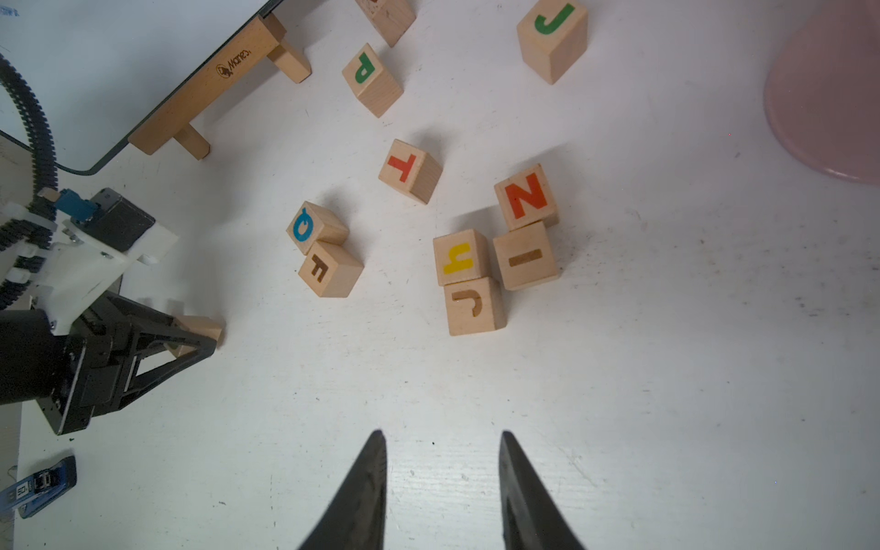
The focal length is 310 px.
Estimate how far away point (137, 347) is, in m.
0.248
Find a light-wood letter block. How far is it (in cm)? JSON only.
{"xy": [410, 170], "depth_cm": 20.9}
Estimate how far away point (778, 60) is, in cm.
15.8
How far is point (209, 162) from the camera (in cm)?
35.0
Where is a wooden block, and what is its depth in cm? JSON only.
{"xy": [377, 90], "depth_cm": 23.8}
